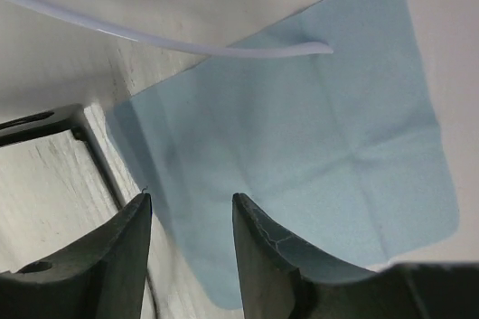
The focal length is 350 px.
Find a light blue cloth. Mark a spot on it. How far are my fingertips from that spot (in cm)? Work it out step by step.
Where the fingertips would meet: pixel (191, 200), depth ≈ 14.9 cm
Light blue cloth: pixel (329, 138), depth ≈ 16.2 cm
Forward = object depth − fingertip depth = 16.2 − 14.9 = 1.3 cm
Right of the fingertips ≈ 6.3 cm
Down from the fingertips ≈ -2.7 cm
Total distance = √(forward² + right² + down²) = √(1.3² + 6.3² + (-2.7)²) = 7.0 cm
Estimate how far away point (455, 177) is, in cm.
16.8
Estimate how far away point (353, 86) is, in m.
0.15
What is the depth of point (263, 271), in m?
0.08
